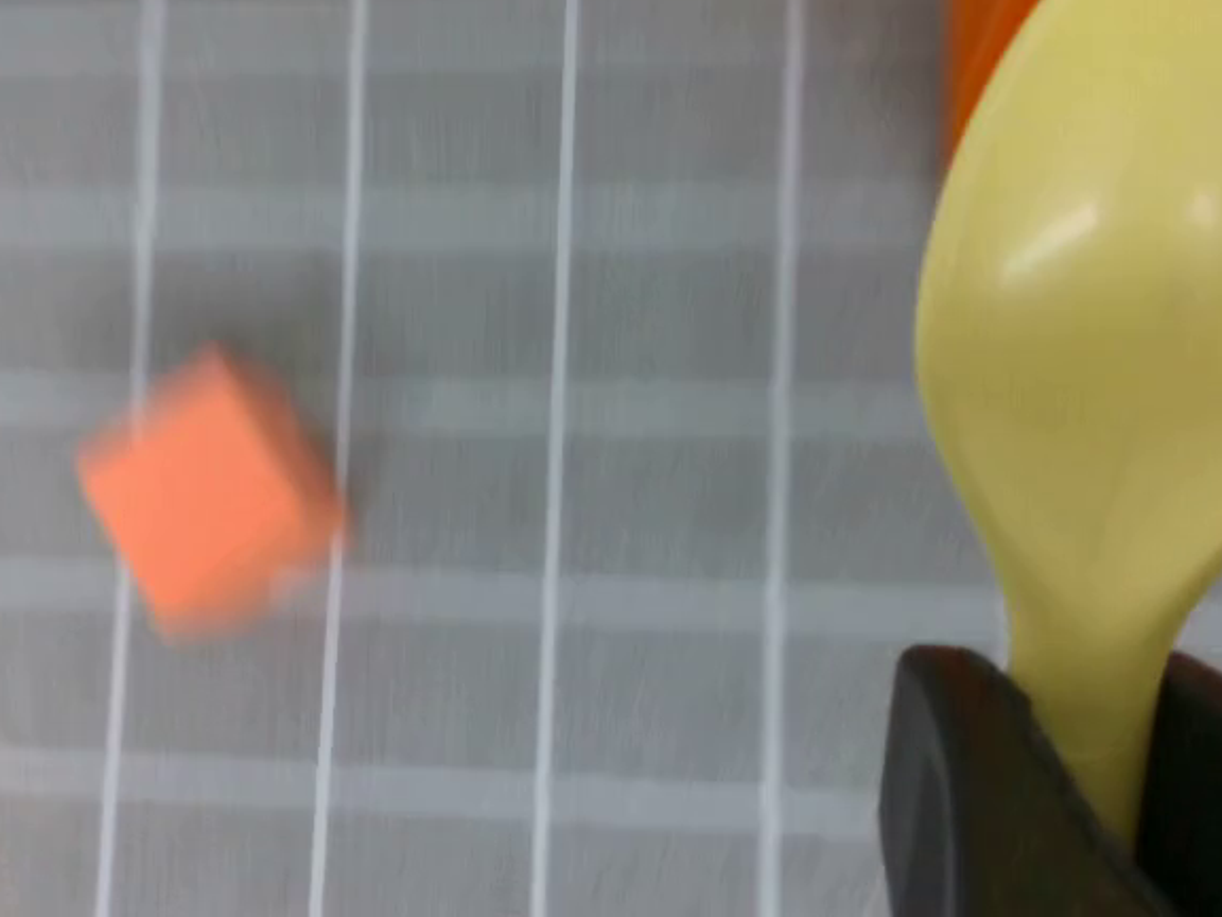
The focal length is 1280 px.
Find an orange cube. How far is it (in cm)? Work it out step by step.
Position in the image: (211, 491)
Edge pixels: (119, 552), (304, 436)
Size in the image = sqrt((304 - 119)**2 + (552 - 436)**2) = 218 px
Real size ~ 4.8 cm
Depth = focal length * real size / size in the image = 1280 * 4.8 / 218 = 28.2 cm
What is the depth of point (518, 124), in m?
0.305
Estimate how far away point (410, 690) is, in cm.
29.2
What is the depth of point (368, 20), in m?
0.311
